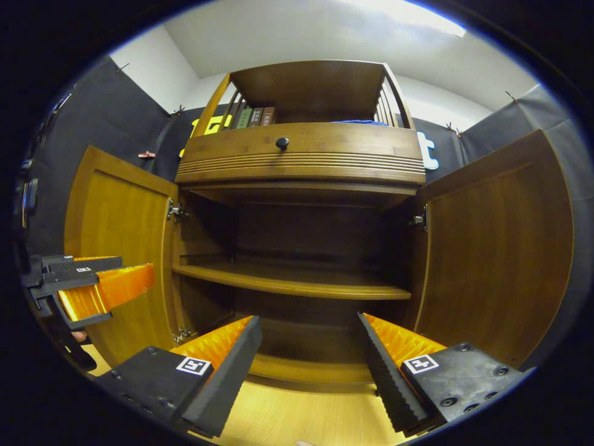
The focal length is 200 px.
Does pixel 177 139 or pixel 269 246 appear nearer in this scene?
pixel 269 246

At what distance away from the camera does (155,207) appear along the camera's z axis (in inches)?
13.71

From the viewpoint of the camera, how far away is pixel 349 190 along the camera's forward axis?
0.368 metres

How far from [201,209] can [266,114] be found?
1.579ft

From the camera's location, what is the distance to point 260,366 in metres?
0.409

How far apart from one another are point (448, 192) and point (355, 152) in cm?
19.7

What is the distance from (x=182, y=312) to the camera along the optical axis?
435 millimetres

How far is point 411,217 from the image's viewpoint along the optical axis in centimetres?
36.2

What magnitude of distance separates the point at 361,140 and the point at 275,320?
0.772 m

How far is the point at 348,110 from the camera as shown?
28.73 inches

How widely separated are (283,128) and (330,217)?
436mm

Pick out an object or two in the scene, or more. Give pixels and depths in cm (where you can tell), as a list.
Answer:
- shelf (294, 282): 43.4 cm
- drawer knob (282, 142): 36.3 cm
- shoe cabinet (305, 204)

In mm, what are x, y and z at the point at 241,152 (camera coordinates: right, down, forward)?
(-123, -174, 397)

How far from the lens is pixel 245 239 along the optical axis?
2.537 feet

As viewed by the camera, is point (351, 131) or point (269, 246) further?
point (269, 246)

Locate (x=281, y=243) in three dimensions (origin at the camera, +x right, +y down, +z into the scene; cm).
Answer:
(-5.8, 8.7, 75.3)

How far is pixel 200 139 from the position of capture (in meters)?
0.427

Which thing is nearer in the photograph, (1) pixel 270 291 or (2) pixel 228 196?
(1) pixel 270 291
